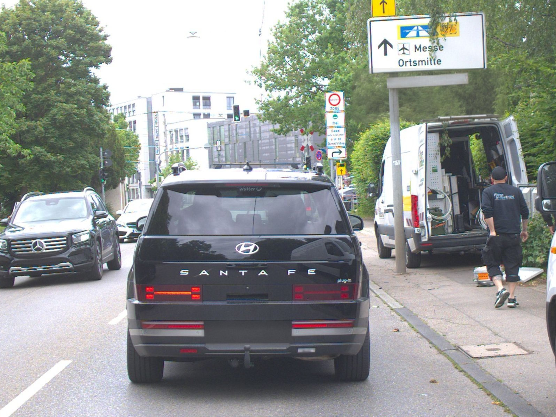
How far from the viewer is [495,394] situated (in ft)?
29.2

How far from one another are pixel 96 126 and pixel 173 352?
51127mm

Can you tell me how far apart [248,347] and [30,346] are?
408 cm

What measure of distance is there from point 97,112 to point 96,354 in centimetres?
4618

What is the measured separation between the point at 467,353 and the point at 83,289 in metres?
9.48

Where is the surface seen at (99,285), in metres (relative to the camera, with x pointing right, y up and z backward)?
(-2.98, -1.28, -19.93)

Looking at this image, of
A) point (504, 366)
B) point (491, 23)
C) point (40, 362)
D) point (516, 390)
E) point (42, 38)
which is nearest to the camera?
point (516, 390)

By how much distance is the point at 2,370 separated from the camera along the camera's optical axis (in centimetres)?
1024

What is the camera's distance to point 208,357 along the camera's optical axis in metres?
8.32

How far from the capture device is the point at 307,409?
8.43m

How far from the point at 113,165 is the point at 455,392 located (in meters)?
57.9

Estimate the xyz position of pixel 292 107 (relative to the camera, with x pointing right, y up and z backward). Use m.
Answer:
(0.75, 5.18, -61.37)

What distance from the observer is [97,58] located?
56530mm

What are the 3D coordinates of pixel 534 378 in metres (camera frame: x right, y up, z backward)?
(2.04, -1.34, -9.47)

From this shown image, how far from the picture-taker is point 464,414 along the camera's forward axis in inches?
323

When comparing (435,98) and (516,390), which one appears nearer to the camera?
(516,390)

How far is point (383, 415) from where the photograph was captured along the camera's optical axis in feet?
26.8

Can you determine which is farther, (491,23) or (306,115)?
(306,115)

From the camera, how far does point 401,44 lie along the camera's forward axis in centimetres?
2051

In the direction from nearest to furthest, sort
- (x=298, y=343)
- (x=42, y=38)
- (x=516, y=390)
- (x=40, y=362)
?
1. (x=298, y=343)
2. (x=516, y=390)
3. (x=40, y=362)
4. (x=42, y=38)

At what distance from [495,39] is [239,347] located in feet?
43.1

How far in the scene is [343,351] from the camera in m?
8.35
